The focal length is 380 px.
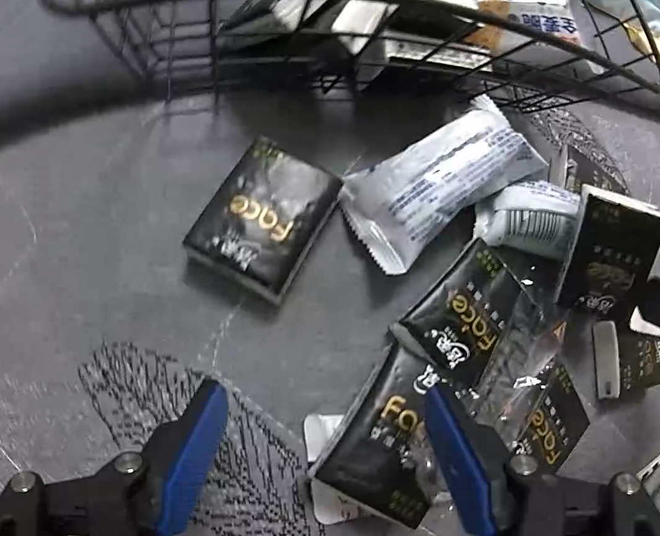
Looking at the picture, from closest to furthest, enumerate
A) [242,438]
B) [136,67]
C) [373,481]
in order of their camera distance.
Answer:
[373,481], [242,438], [136,67]

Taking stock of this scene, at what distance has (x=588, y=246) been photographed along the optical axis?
6.43 inches

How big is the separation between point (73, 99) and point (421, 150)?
0.662 ft

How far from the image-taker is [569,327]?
0.198 meters

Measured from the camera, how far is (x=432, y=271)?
0.620ft

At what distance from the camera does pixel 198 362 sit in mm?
159

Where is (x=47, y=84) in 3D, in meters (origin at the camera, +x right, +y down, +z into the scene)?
(-0.168, -0.112, 0.163)

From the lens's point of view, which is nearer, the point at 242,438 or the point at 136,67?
the point at 242,438

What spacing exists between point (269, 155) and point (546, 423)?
186mm

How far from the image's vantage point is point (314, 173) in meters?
0.173

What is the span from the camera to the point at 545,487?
0.197ft

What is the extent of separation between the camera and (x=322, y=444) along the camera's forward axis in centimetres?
15.6

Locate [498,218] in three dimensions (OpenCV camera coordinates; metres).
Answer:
(0.087, -0.026, 0.184)

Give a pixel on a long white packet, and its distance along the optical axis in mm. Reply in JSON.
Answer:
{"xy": [440, 188], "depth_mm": 171}

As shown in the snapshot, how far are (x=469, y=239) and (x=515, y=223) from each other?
0.027 meters

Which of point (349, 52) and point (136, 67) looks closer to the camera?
point (349, 52)

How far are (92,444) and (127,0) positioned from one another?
176 millimetres

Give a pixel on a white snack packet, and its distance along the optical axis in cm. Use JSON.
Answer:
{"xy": [533, 22], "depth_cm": 17.4}

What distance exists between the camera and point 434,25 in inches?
6.38

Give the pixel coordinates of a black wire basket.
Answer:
(128, 4)
